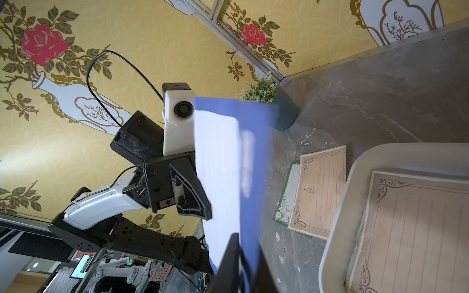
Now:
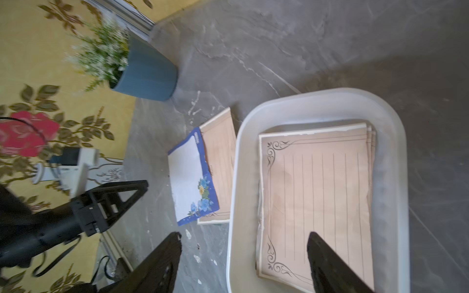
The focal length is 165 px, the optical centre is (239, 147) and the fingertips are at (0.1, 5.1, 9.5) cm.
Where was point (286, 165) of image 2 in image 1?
[398, 202]
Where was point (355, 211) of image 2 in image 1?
out of view
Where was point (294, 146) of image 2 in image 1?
[411, 188]
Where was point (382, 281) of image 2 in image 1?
out of view
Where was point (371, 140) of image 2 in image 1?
out of view
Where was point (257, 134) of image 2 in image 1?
[370, 170]
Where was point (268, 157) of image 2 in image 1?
[378, 191]
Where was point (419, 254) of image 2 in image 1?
out of view
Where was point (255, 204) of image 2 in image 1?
[355, 228]
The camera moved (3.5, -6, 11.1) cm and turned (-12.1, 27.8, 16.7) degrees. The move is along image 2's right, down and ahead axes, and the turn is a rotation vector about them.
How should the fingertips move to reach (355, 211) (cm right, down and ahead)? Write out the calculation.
In image 1: out of view, so can't triangulate
Depth by eye ≈ 18.1 cm
Right of the camera ≈ 12.7 cm
Down from the camera ≈ 6.6 cm
Offset = (right, down, depth) − fingertips = (12.7, 6.6, 18.1) − (0.1, 5.1, 9.5) = (12.6, 1.5, 8.6) cm
Would closing now pinch that exact spot? no
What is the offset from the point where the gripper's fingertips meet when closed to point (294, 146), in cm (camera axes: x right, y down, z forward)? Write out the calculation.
In image 1: (411, 188)
Lens distortion: small, but non-square pixels can throw off triangulation
Depth by eye ≈ 22.3 cm
Right of the camera = (x − centre x) × depth ÷ focal length = (294 − 239) × 22.3 ÷ 165 = 7.4 cm
Down from the camera = (y − centre y) × depth ÷ focal length = (146 − 147) × 22.3 ÷ 165 = -0.1 cm
Offset = (right, down, depth) − fingertips = (7.4, -0.1, 22.3) − (0.1, 5.1, 9.5) = (7.3, -5.2, 12.8) cm
Would closing now pinch that exact spot? no
